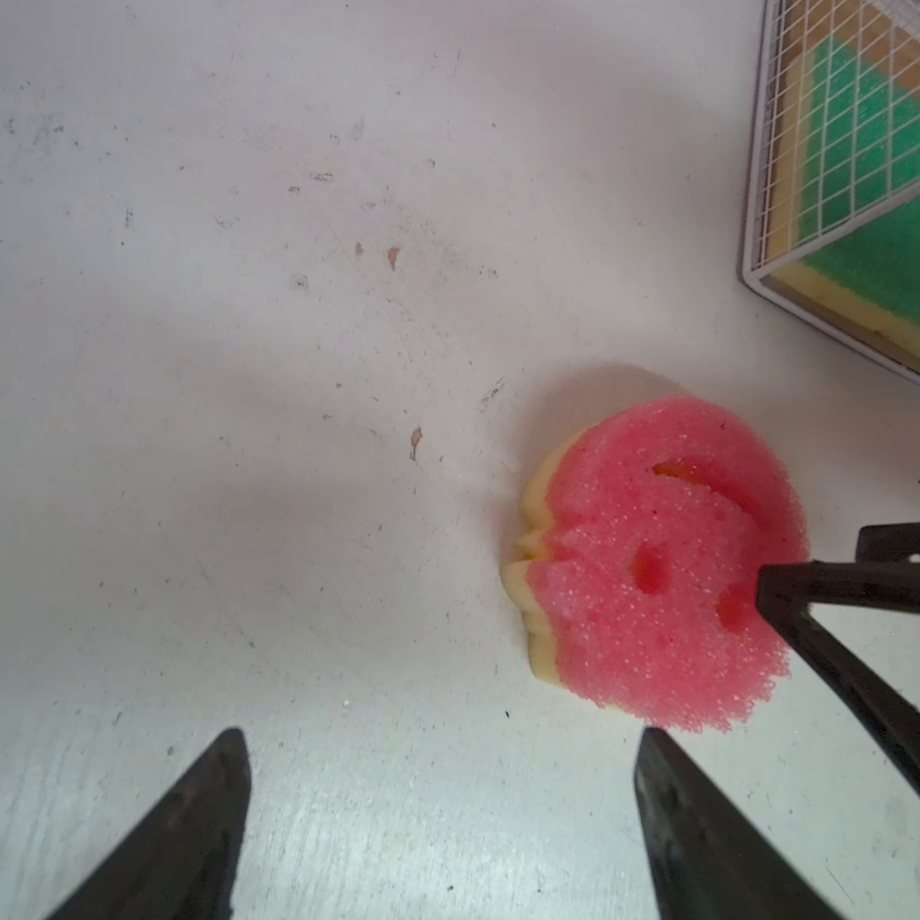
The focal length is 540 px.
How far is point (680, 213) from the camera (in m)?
0.246
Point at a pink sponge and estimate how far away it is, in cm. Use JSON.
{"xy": [659, 508], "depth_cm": 17.8}
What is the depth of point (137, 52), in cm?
17.6
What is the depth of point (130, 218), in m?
0.167
